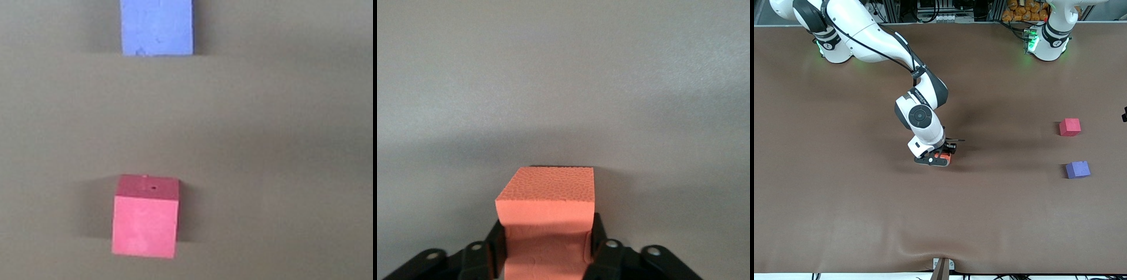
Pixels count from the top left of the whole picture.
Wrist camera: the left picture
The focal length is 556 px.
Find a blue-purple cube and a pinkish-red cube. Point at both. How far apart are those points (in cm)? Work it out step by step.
Blue-purple cube: pixel (157, 22), depth ≈ 47.8 cm
Pinkish-red cube: pixel (143, 222), depth ≈ 52.0 cm
Difference across the image ≈ 18.2 cm
Depth difference = 52.0 - 47.8 = 4.2 cm
Total distance = √(difference across the image² + depth difference²) = √(18.2² + 4.2²) = 18.7 cm
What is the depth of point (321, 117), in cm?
56.0
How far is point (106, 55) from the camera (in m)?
0.545
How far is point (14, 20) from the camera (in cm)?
53.7
